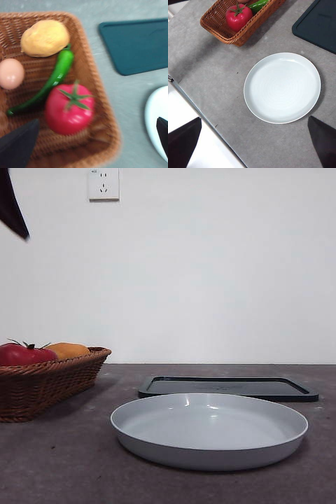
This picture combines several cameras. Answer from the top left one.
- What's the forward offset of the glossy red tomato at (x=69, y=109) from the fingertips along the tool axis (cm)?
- 10.0 cm
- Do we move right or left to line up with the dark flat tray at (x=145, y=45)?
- right
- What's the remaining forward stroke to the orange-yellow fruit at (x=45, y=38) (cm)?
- 19.4 cm
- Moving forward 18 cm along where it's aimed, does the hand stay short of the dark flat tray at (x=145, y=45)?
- yep
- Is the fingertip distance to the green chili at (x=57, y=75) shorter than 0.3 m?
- yep
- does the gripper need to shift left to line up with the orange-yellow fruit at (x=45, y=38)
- yep
